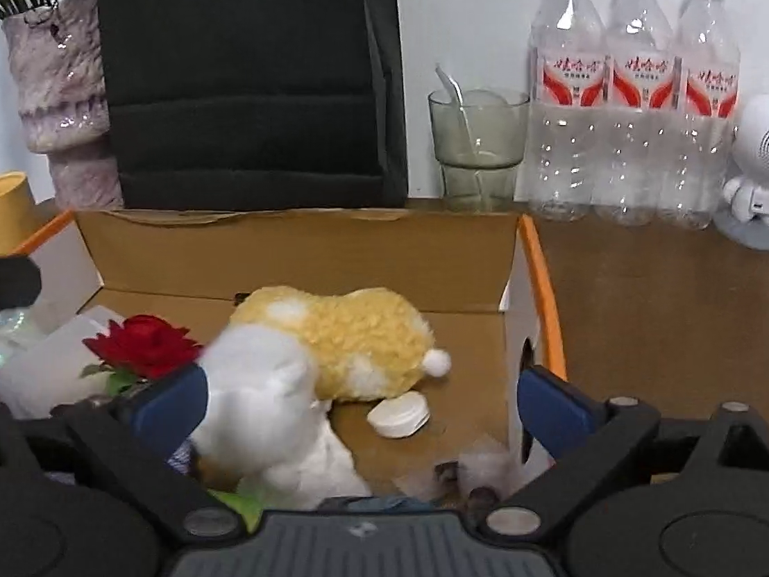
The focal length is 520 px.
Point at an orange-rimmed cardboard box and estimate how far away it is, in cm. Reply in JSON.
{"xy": [476, 272], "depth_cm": 31.5}
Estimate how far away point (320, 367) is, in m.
0.235
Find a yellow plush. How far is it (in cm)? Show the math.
Pixel: (372, 347)
Endpoints: (340, 399), (341, 295)
Span in pixels = sqrt((341 - 340)**2 + (399 - 295)**2) = 104 px
True span ~ 5.1 cm
Depth = focal length * true span / span in pixels = 520 * 5.1 / 104 = 25.5 cm
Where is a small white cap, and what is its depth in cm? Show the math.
Pixel: (403, 416)
Endpoints: (373, 426), (428, 407)
Span in pixels = sqrt((428 - 373)**2 + (426 - 407)**2) = 58 px
True span ~ 2.8 cm
Depth = focal length * true span / span in pixels = 520 * 2.8 / 58 = 25.1 cm
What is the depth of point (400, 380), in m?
0.241
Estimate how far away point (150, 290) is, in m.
0.375
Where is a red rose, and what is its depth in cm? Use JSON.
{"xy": [145, 344], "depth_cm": 20.4}
